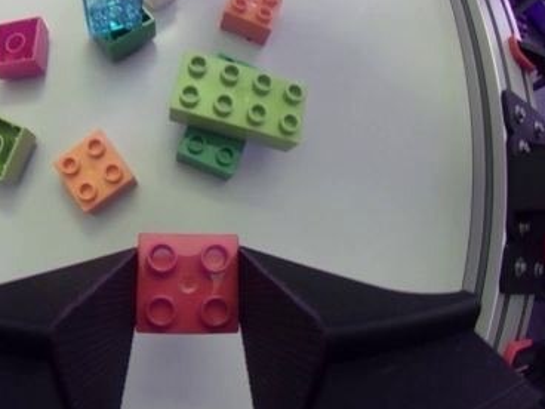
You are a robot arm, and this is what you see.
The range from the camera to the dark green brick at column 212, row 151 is seventeen centimetres.
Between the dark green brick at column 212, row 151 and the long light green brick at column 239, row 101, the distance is three centimetres.
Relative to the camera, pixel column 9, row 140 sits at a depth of fourteen centimetres.
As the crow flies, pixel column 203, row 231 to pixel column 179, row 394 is ten centimetres.
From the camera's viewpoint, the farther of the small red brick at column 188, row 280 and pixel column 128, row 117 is pixel column 128, row 117.
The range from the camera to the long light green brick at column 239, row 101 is fifteen centimetres.
